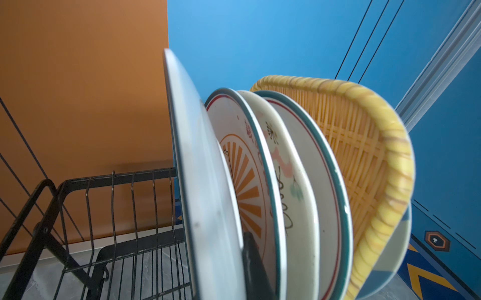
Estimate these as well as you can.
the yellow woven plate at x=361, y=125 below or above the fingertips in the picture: above
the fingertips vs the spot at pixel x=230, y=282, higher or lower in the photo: higher
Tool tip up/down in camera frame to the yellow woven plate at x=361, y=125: up
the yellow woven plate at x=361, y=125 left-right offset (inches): right by 3
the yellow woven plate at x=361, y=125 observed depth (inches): 4
